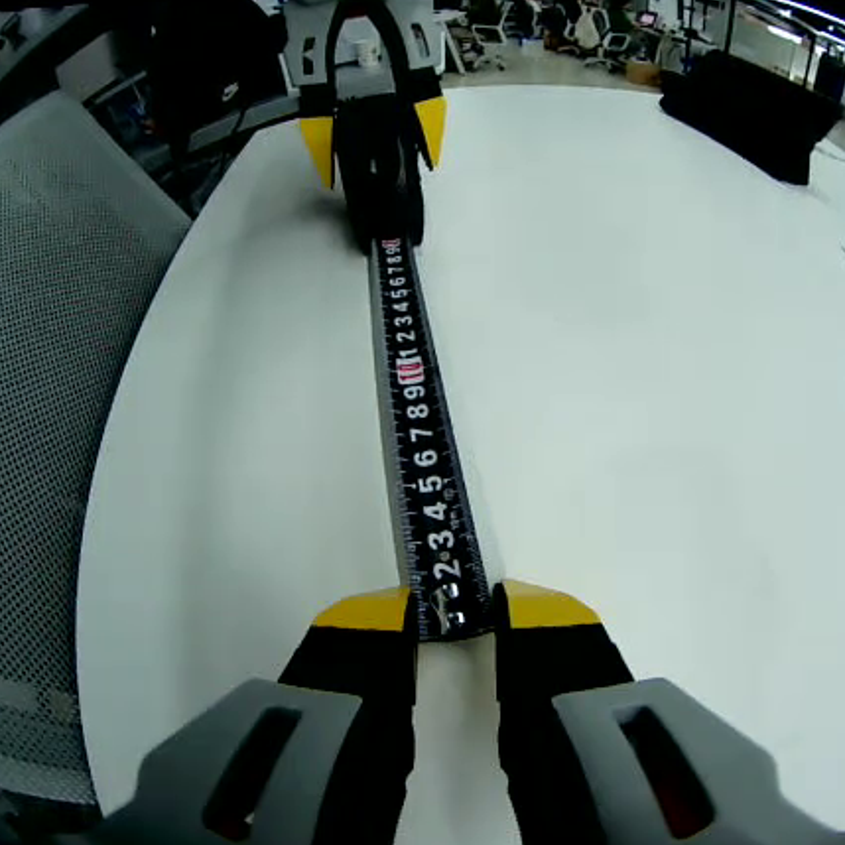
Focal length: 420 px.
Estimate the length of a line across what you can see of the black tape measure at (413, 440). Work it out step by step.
Real span ≈ 2.4 cm
Opposite edges: (387, 447), (452, 432)
Span in the image = √((452 − 387)² + (447 − 432)²) = 67 px
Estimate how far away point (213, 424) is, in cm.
17.3
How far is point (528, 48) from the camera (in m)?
3.813
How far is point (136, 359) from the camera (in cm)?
20.6
